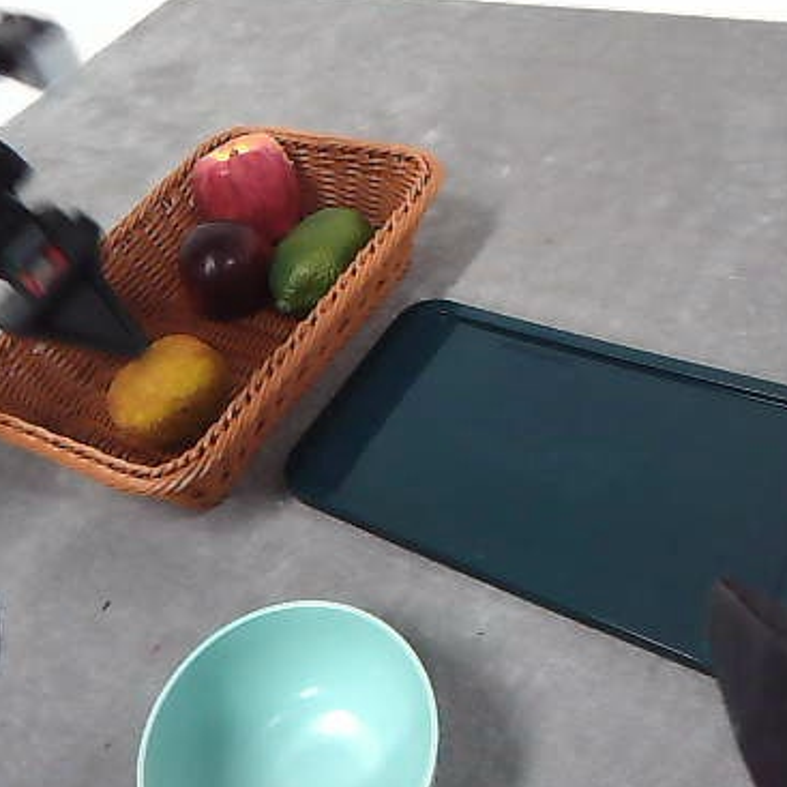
How far does the TCP still need to travel forward to reach the level of the dark tray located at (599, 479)?
A: 1166 millimeters B: 177 millimeters C: 332 millimeters D: 622 millimeters
C: 332 millimeters

Give the lateral move that would center the gripper on the dark tray.
A: 125 millimeters right B: 125 millimeters left
A: 125 millimeters right

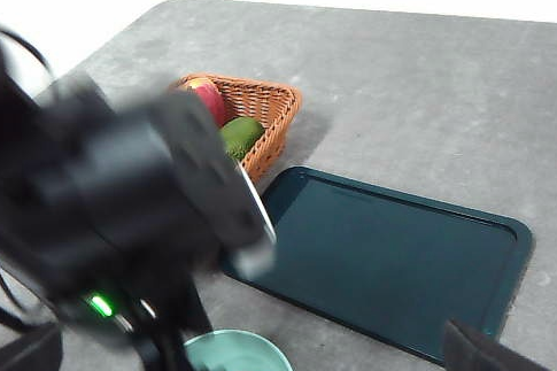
How far does the TCP still need to travel forward to reach the level of the bowl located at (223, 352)?
A: 242 millimeters B: 354 millimeters C: 518 millimeters
A: 242 millimeters

Give the lateral move that would center the gripper on the bowl.
A: 23 millimeters left B: 23 millimeters right
A: 23 millimeters left

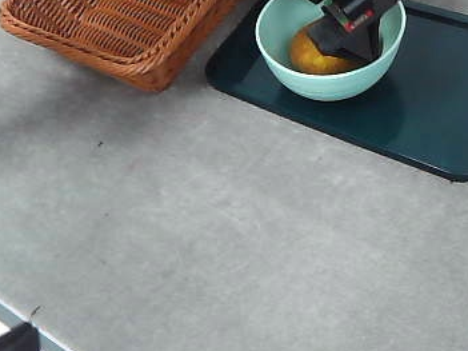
How far does the TCP still need to travel forward to reach the level of the dark tray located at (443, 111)?
A: 1692 millimeters B: 1026 millimeters C: 378 millimeters D: 623 millimeters
C: 378 millimeters

Give the lateral move that would center the gripper on the dark tray.
A: 149 millimeters right B: 149 millimeters left
A: 149 millimeters right

